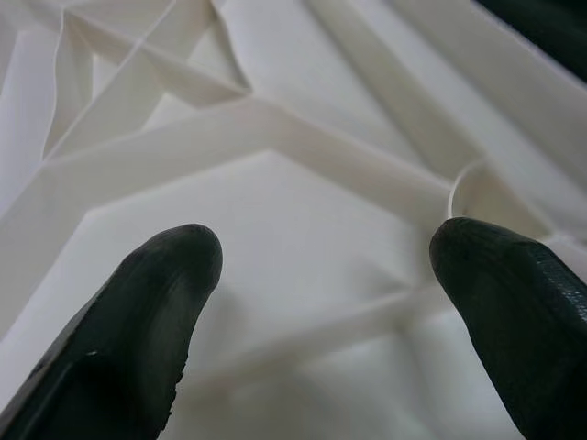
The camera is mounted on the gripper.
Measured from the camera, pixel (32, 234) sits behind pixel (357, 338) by 2 cm.
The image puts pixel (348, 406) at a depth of 11 cm.
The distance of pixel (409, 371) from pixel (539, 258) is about 6 cm.
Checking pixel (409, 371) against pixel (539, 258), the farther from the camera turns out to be pixel (409, 371).
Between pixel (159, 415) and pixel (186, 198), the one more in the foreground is pixel (159, 415).
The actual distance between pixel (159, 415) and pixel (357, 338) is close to 7 cm.
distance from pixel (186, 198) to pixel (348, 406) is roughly 10 cm
